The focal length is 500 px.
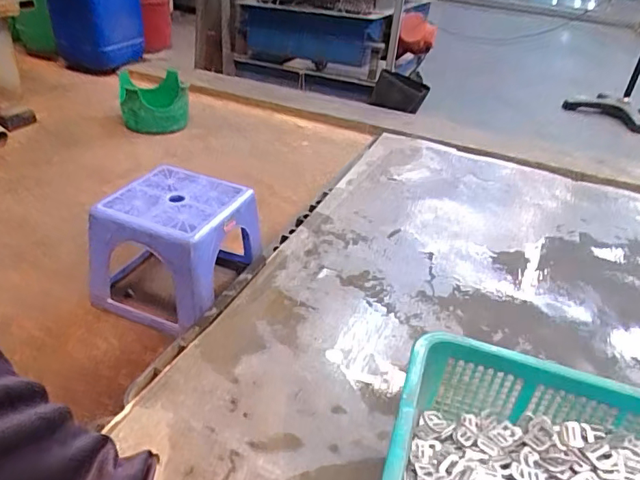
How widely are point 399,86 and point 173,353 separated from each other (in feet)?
6.332

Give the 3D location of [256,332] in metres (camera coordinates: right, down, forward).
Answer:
(-0.093, 0.136, 0.730)

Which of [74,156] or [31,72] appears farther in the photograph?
[31,72]

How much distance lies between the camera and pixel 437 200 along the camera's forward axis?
1.250 meters

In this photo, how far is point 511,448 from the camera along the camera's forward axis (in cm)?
56.8

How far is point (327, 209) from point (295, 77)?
1721mm

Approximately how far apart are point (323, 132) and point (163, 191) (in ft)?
3.852

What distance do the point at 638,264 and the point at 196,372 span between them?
3.131 ft

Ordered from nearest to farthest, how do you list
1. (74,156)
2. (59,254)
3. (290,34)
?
(59,254), (74,156), (290,34)

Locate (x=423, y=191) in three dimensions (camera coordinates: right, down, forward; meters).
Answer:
(0.266, -0.124, 1.272)

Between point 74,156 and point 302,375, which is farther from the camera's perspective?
point 74,156

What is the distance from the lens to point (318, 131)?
6.623ft

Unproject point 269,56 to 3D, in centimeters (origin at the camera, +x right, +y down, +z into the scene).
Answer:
(-25.7, -92.7, 250.5)

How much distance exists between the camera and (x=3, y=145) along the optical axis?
1455mm

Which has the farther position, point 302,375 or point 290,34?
point 290,34

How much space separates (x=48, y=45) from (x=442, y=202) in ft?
6.036

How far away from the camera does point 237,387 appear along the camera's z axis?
0.640 meters

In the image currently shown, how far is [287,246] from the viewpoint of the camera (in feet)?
3.108

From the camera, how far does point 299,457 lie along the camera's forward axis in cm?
57.1

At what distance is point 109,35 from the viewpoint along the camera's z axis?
6.643 ft

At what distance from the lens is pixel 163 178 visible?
96.9 centimetres

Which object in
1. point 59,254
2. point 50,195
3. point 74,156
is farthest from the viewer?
point 74,156

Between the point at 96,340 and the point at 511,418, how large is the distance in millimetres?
693
